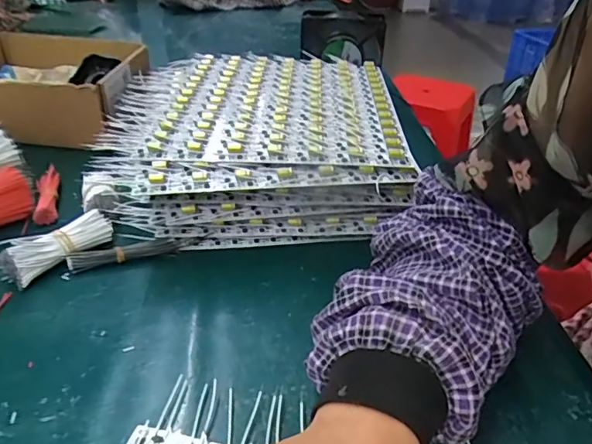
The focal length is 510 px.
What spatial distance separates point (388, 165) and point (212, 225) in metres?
0.16

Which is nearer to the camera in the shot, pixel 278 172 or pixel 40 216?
pixel 278 172

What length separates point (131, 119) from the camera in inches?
20.04

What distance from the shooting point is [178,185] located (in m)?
0.41

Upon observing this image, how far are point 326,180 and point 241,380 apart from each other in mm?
178

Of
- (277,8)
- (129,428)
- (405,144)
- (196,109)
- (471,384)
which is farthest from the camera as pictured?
(277,8)

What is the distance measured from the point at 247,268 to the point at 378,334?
0.20 metres

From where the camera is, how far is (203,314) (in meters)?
0.38

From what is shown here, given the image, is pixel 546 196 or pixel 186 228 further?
pixel 186 228

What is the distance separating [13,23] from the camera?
1360 millimetres

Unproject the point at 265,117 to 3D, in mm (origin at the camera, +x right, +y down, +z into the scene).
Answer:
(-30, -103, 498)

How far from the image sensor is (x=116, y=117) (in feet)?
1.69

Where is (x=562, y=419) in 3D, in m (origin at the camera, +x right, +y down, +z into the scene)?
(0.163, 0.121, 0.309)

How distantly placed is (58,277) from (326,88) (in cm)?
34.3

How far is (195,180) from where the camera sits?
41.0 cm

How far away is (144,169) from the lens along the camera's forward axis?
42.7 centimetres

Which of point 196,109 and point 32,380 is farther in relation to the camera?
point 196,109

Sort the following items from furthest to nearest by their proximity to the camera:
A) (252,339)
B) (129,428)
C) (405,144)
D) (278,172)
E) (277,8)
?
(277,8) > (405,144) > (278,172) > (252,339) > (129,428)

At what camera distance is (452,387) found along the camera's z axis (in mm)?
256

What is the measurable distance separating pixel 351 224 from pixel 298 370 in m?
0.17

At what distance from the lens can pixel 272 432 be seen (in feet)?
0.97

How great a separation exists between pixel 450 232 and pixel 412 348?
0.11 metres

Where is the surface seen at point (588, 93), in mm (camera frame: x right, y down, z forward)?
(148, -65, 257)
